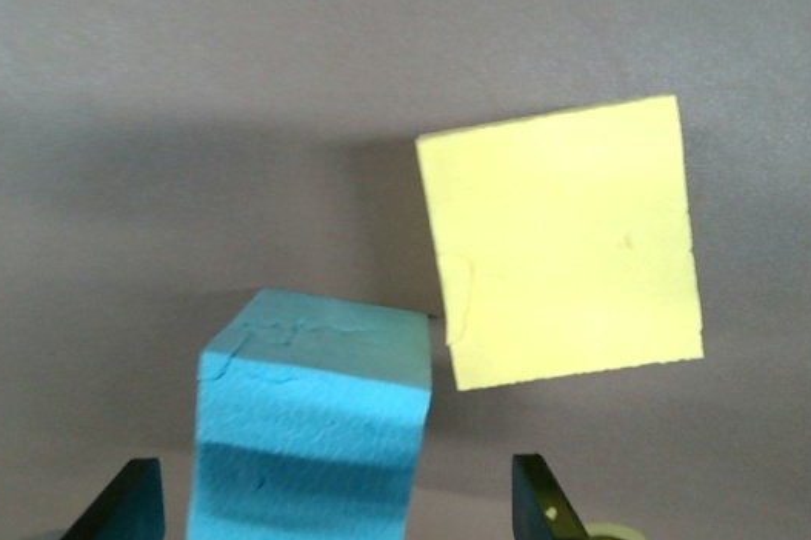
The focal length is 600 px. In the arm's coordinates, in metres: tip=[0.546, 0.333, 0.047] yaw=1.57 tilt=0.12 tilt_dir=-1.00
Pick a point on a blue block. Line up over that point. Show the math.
Blue block: pixel (313, 437)
Going straight down, the gripper lands at: (338, 463)
Error right in the picture: about -0.005 m
Error up in the picture: about 0.013 m
Picture right, in the arm's axes = (cos(yaw), sin(yaw)) = (cos(1.57), sin(1.57)) = (0.001, 1.000)
Picture up, in the arm's axes = (-sin(yaw), cos(yaw)) = (-1.000, 0.001)
Move = error right * picture right + error up * picture up = -0.005 * (0.001, 1.000) + 0.013 * (-1.000, 0.001) = (-0.013, -0.005) m
Goal = tip + move = (0.546, 0.333) + (-0.013, -0.005) = (0.533, 0.328) m
Length of the move = sqrt((-0.013)^2 + (-0.005)^2) = 0.014 m
Lined up already (within 0.02 m)? 0.014 < 0.02, so yes
